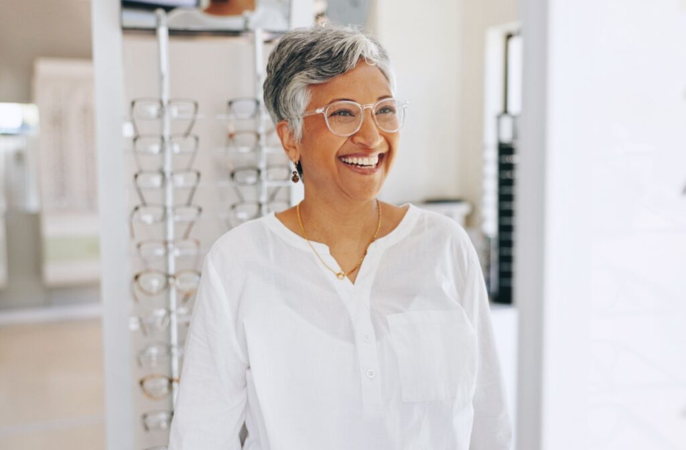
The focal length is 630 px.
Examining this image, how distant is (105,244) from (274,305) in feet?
2.48

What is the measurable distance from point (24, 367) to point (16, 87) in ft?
7.03

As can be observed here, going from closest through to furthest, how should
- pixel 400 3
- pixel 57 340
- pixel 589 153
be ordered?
pixel 589 153 < pixel 400 3 < pixel 57 340

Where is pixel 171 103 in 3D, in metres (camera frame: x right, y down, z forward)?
(-0.48, -0.34, 1.77)

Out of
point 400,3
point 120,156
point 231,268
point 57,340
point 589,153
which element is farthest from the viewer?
point 57,340

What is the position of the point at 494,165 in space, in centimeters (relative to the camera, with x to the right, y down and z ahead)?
(76, -30, 314)

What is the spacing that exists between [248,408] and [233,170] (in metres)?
0.90

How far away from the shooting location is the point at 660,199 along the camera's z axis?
4.79ft

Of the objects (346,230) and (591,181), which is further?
(591,181)

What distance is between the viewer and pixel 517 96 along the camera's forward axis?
346 cm

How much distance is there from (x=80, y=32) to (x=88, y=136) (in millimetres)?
806

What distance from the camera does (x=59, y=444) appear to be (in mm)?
2910

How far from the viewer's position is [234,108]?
184 cm

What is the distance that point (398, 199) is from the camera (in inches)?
140

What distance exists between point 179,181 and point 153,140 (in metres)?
0.14

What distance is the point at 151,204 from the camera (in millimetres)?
1795

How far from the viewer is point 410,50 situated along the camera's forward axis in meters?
3.53

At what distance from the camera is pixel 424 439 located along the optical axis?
1.10 m

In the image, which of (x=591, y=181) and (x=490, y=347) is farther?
(x=591, y=181)

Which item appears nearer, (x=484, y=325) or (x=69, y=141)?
(x=484, y=325)

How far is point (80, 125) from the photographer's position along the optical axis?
198 inches

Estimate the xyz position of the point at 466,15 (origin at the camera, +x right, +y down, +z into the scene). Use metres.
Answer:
(0.71, -1.21, 3.61)

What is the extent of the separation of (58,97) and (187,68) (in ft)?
11.7
